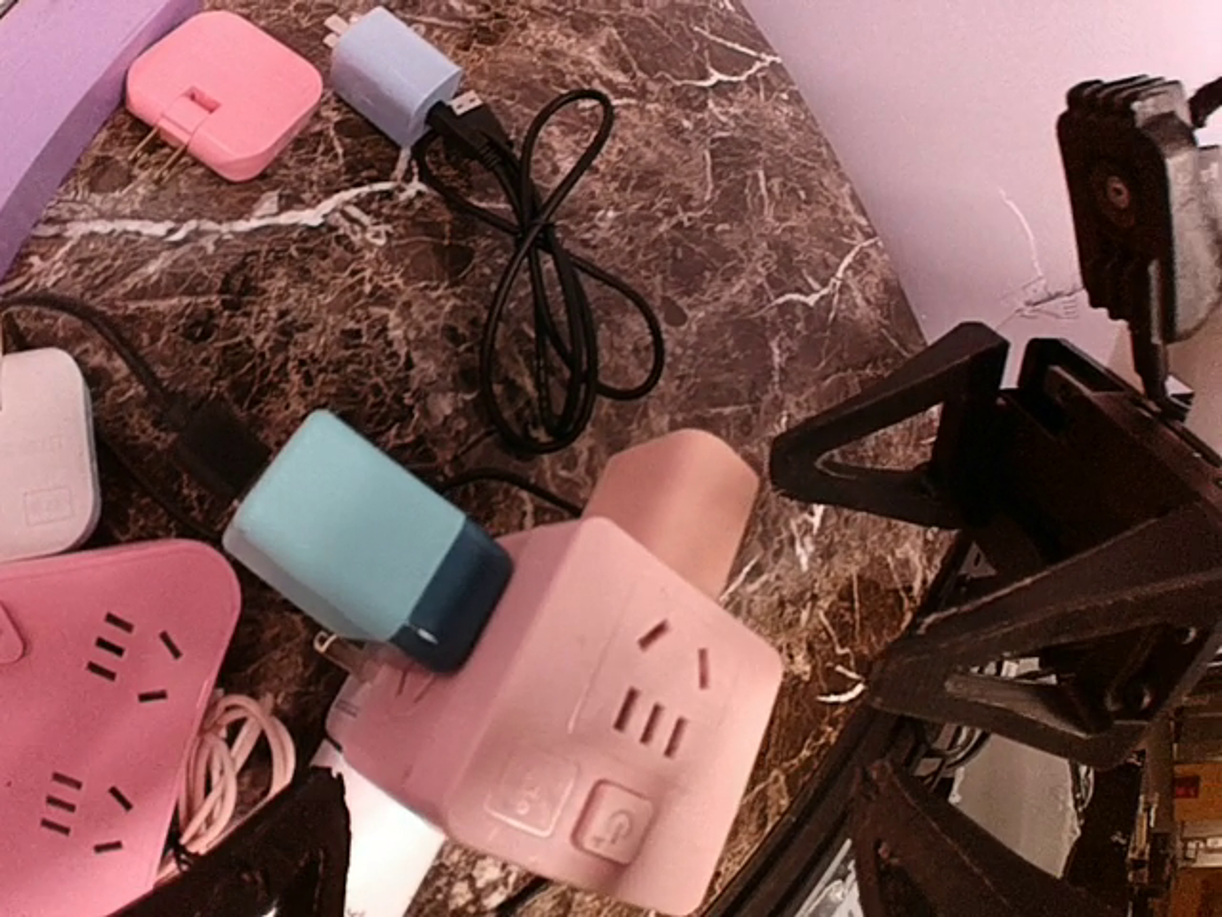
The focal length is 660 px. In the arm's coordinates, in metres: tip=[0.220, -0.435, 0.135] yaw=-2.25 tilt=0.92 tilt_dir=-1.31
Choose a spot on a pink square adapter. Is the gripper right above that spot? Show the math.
Pink square adapter: at (587, 749)
Going straight down, the gripper lands at: (591, 803)
Error right in the image ≈ -0.001 m
Error up in the image ≈ 0.009 m
Image right, in the arm's axes = (cos(yaw), sin(yaw)) = (cos(-2.25), sin(-2.25)) = (-0.628, -0.778)
Image up, in the arm's axes = (-sin(yaw), cos(yaw)) = (0.778, -0.628)
Move = error right · image right + error up · image up = -0.001 · (-0.628, -0.778) + 0.009 · (0.778, -0.628) = (0.008, -0.005) m
Goal = tip + move = (0.220, -0.435) + (0.008, -0.005) = (0.228, -0.440) m
Length of the move = √(0.008² + (-0.005)²) = 0.009 m
Lined up (within 0.02 m)? 0.009 < 0.02, so yes
